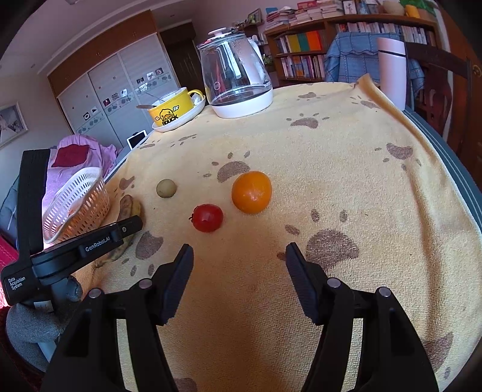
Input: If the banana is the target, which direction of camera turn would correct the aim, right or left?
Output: left
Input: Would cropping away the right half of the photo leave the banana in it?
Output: yes
